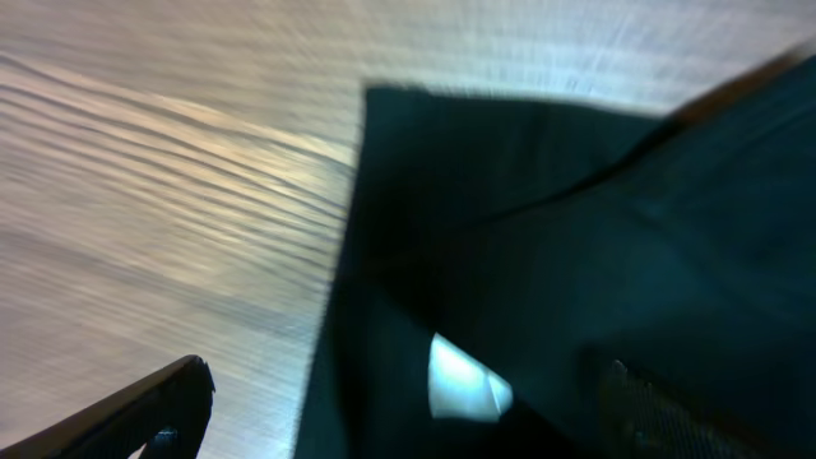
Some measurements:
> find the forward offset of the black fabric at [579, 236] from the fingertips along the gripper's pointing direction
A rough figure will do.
Close to 7 centimetres.
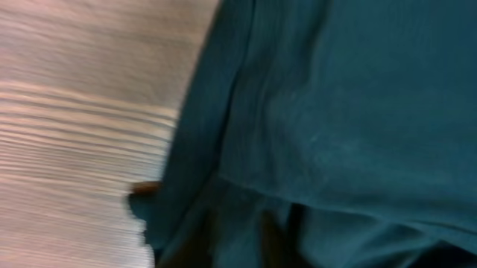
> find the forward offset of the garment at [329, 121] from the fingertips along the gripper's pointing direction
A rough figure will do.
Close to 6 centimetres.
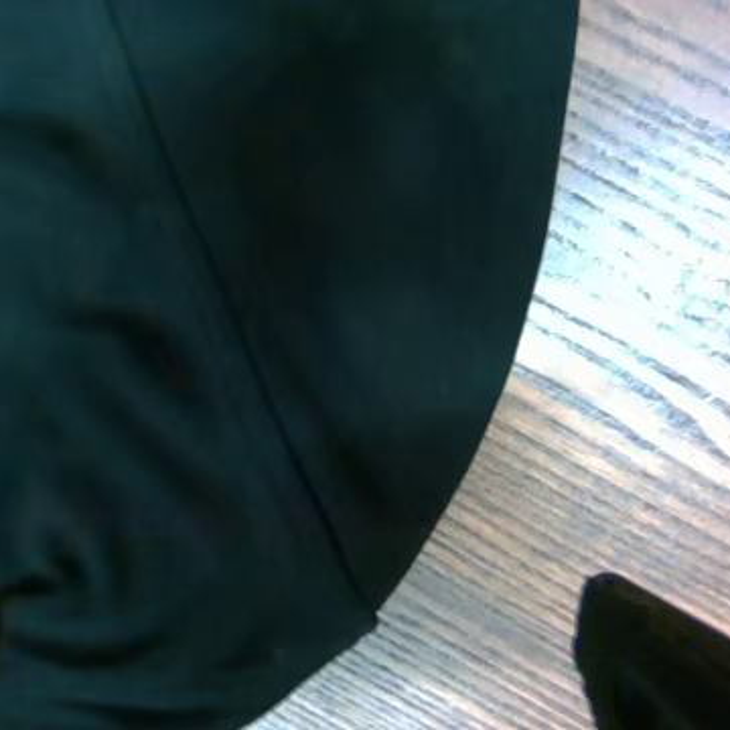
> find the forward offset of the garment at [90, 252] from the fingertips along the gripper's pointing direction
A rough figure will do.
Close to 8 centimetres.
